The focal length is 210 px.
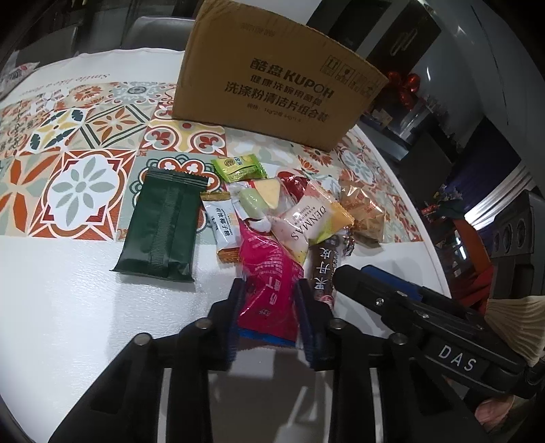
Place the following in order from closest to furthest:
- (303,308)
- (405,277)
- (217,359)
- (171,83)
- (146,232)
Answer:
(217,359), (303,308), (146,232), (405,277), (171,83)

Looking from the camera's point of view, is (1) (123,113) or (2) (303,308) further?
(1) (123,113)

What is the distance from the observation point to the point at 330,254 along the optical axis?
16.3 centimetres

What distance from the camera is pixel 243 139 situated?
226 mm

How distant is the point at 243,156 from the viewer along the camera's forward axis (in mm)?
187

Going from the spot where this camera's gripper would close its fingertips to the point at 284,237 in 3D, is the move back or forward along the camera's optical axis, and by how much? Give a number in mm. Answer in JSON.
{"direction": "forward", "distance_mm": 19}

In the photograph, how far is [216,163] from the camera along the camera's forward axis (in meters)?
0.177

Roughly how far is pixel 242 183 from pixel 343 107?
17.1cm

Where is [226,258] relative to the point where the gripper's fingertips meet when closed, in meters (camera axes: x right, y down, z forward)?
(-0.029, -0.017, 0.008)

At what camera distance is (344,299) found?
0.167 metres

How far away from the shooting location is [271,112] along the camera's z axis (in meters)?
0.217

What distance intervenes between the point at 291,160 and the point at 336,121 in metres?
0.085

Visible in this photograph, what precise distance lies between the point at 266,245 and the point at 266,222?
3.5cm

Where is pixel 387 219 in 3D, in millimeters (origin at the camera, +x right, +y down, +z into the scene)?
(170, -18, 270)

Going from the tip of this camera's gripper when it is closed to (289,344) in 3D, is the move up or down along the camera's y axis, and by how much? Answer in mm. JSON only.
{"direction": "down", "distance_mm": 28}

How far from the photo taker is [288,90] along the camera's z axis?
0.627 ft

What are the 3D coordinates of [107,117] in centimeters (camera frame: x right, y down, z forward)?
(-18.9, -13.4, 16.1)

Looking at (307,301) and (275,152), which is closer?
(307,301)

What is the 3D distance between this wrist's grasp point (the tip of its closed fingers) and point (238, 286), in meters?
0.032

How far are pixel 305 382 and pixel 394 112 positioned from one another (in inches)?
121.06

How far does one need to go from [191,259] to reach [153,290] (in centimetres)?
3.2

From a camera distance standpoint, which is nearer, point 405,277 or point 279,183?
point 279,183

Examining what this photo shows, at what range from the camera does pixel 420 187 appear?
1151mm

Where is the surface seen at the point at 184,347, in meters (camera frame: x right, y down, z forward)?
(-0.029, 0.040, 0.059)

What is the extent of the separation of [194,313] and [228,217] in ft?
0.233

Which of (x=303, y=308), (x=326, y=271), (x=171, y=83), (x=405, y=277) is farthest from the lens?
(x=171, y=83)

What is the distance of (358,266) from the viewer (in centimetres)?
19.4
